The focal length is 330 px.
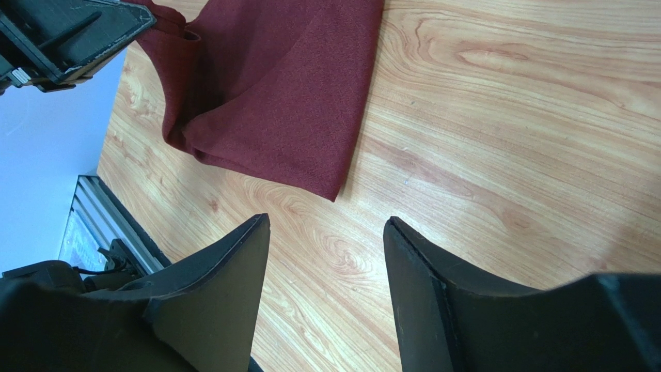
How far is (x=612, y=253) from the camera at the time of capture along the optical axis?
0.196 meters

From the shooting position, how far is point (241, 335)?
0.105 meters

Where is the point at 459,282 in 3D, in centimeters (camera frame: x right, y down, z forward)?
(3.0, 2.2, 7.4)

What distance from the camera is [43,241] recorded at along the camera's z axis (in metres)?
0.674

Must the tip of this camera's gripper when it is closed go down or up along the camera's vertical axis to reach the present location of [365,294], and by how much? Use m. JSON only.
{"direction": "down", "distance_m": 0.078}

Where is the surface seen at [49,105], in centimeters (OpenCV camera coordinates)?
(-48.0, -13.7, 57.1)

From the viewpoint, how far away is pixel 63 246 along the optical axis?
2.263 feet

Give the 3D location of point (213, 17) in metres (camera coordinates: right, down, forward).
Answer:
(-0.146, -0.217, 0.427)

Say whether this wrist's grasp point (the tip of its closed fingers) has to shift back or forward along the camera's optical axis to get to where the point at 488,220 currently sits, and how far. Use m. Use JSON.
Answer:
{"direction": "forward", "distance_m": 0.086}

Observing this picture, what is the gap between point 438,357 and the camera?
75 mm

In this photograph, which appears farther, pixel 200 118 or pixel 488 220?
pixel 200 118

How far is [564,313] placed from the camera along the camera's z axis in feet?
0.131

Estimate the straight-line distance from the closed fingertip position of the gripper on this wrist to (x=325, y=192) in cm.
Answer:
15.9

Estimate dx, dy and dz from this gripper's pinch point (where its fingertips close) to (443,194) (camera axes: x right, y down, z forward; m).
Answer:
(0.091, -0.010, 0.105)

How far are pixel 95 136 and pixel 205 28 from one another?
0.368m

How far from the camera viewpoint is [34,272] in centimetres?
40.1

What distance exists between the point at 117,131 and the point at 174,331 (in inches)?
24.84

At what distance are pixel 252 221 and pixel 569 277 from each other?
0.664 ft

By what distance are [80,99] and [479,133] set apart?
665 mm

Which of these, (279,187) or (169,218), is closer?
(279,187)

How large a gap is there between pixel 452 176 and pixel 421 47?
4.26 inches

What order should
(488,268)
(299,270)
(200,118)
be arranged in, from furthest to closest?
(200,118)
(299,270)
(488,268)

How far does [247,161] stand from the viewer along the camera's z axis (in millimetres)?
375

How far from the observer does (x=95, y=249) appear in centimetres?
60.4

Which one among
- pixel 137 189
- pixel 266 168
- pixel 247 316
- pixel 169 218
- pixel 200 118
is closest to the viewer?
pixel 247 316

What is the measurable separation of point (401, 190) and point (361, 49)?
0.132m

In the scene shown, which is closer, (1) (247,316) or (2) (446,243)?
(1) (247,316)
